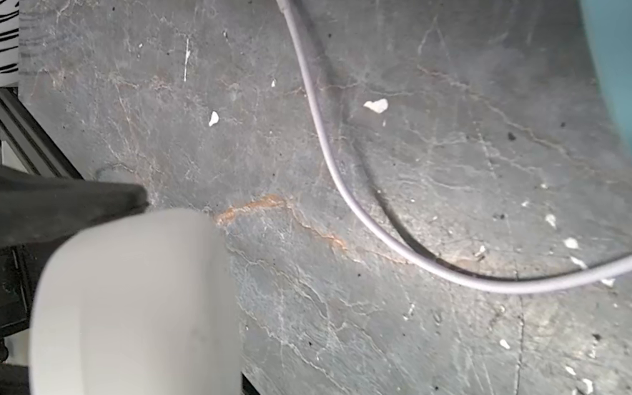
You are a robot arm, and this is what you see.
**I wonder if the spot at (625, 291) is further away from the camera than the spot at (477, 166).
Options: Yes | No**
No

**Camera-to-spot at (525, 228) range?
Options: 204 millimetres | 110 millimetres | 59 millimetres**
204 millimetres

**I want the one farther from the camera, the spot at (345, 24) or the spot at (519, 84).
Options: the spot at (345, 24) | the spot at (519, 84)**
the spot at (345, 24)

